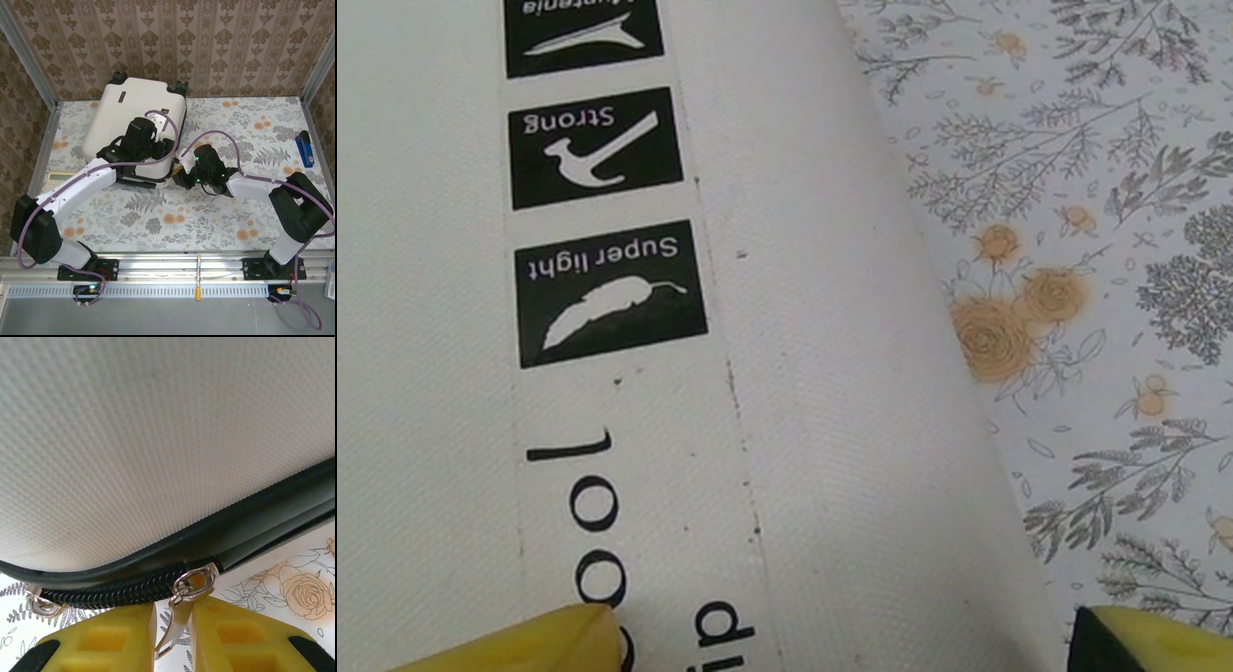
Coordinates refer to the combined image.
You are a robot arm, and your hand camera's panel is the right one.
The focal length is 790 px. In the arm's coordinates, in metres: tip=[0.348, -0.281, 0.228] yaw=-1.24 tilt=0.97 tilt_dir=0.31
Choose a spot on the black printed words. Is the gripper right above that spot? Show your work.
Black printed words: pixel (580, 523)
Spot straight below the gripper: (853, 649)
Error right in the picture ≈ -0.032 m
Error up in the picture ≈ 0.014 m
Picture right, in the arm's axes = (cos(yaw), sin(yaw)) = (cos(-1.24), sin(-1.24)) = (0.325, -0.946)
Picture up, in the arm's axes = (-sin(yaw), cos(yaw)) = (0.946, 0.325)
Move = error right × picture right + error up × picture up = -0.032 × (0.325, -0.946) + 0.014 × (0.946, 0.325) = (0.003, 0.035) m
New position = tip + move = (0.348, -0.281) + (0.003, 0.035) = (0.351, -0.246) m
Length of the move = √(0.003² + 0.035²) = 0.035 m
Lined up (within 0.02 m)? 0.035 ≥ 0.02, so no
